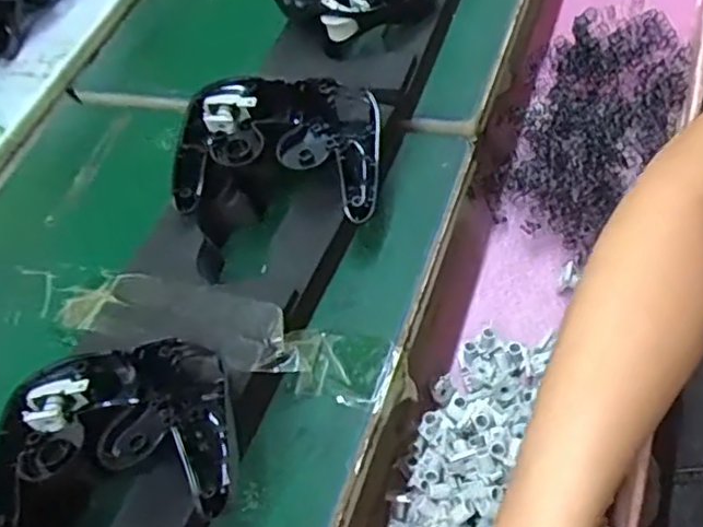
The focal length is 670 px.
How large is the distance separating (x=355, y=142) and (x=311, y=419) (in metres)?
0.19

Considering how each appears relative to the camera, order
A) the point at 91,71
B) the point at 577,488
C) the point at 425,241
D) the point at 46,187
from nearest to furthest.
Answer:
1. the point at 577,488
2. the point at 425,241
3. the point at 46,187
4. the point at 91,71

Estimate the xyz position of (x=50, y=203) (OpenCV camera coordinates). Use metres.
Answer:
(-0.249, -0.049, 0.583)

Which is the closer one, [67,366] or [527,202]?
[67,366]

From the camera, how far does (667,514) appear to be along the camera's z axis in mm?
463

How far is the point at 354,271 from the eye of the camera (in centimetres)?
44.8

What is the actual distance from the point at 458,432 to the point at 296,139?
22.2cm

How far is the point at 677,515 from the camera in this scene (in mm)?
457

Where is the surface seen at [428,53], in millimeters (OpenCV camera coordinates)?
(60, -163, 517)

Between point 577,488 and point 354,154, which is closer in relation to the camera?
point 577,488

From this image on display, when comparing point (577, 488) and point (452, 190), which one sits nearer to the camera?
point (577, 488)

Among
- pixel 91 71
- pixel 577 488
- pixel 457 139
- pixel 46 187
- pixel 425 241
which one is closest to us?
pixel 577 488

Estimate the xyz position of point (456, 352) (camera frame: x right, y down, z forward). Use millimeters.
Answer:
(79, 67, 497)

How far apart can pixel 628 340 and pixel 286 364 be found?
0.627 ft

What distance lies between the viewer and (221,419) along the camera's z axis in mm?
375

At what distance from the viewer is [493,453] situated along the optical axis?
0.41 m

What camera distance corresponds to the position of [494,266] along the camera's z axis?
53.6 cm

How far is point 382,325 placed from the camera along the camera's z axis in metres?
0.42

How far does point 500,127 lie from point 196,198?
278 mm

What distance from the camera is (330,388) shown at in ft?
1.33

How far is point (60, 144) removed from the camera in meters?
0.63

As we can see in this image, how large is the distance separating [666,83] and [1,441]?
0.57 m

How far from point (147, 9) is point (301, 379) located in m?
0.47
